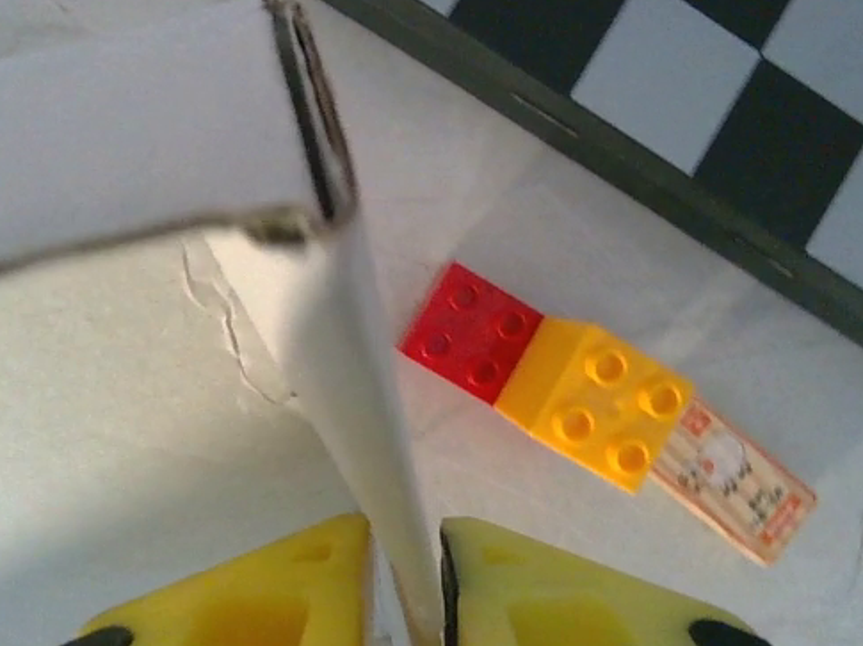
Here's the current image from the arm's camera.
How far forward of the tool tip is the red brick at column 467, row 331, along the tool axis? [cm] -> The red brick at column 467, row 331: 11.2 cm.
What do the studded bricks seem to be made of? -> Shiny plastic
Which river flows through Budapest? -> The Danube
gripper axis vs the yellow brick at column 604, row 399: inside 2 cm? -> No
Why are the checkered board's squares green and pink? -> They aren't; the board's squares are black and white.
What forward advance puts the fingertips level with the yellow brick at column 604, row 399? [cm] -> The yellow brick at column 604, row 399: 7.4 cm.
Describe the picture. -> A gripper with yellow fingers is over a pale surface with a red brick, a yellow brick and a small printed piece in a row, beside a bent white cardboard-like flap and part of a checkered board.
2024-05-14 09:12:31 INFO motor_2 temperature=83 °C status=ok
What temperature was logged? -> The logged temperature was 83 °C.
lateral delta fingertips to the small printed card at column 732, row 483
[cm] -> I'd say 10.5 cm right.
